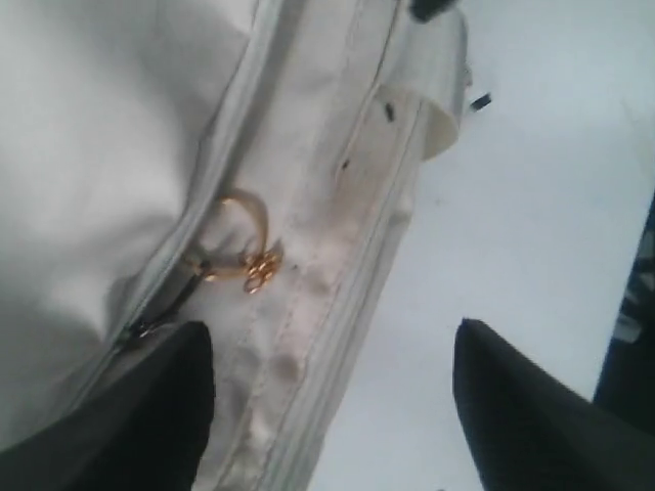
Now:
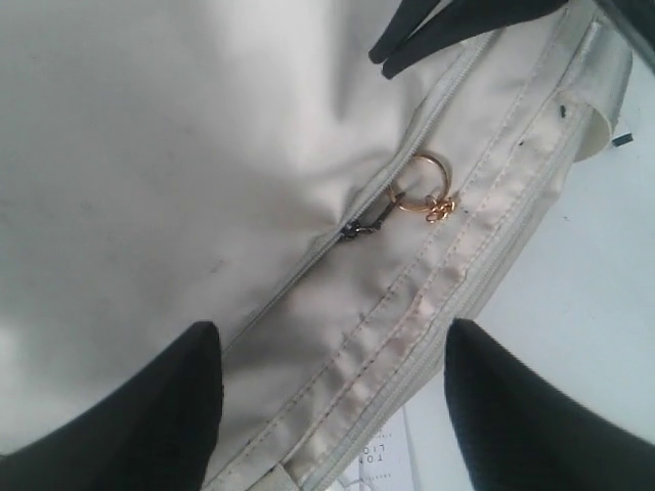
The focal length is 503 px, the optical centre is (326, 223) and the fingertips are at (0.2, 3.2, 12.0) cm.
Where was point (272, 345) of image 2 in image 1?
out of view
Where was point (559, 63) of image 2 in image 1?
[373, 46]
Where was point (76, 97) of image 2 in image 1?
out of view
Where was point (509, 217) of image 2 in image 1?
[348, 272]
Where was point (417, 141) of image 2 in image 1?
[211, 190]
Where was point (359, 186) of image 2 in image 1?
[130, 274]
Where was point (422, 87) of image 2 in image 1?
[205, 102]
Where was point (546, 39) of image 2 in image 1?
[351, 7]
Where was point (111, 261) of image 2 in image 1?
out of view
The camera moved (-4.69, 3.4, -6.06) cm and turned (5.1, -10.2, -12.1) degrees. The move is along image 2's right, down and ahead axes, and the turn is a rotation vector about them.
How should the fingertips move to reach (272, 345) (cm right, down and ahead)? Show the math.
Match in image 1: out of view, so can't triangulate
Depth by eye ≈ 19.8 cm
Right of the camera = (x - centre x) · depth / focal length = (272 - 326) · 19.8 / 503 = -2.1 cm
Down from the camera = (y - centre y) · depth / focal length = (345 - 223) · 19.8 / 503 = 4.8 cm
From the fingertips = (right, down, depth) - fingertips = (-2.1, 4.8, 19.8) - (0.2, 3.2, 12.0) = (-2.3, 1.6, 7.8) cm
Between the fingers? no
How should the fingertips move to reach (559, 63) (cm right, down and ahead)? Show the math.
Match in image 1: (373, 46)
Lens distortion: small
Without the rotation = (373, 46) rotated by (-5.1, 10.2, 12.1) degrees = (495, 112)
Disparity in x = 495 - 559 = -64 px
Pixels from centre = 495 - 326 = 169 px
Depth = (focal length · move right - pixels from centre · move ahead) / disparity = (503 · (-4.69) - 169 · (-6.06)) / (-64) = (-2359.07 - (-1024.14)) / (-64) = -1334.93 / (-64) = 20.9 cm
Right of the camera ≈ 9.6 cm
Down from the camera ≈ -6.5 cm
From the fingertips = (right, down, depth) - fingertips = (9.6, -6.5, 20.9) - (0.2, 3.2, 12.0) = (9.4, -9.7, 8.9) cm
Between the fingers? no
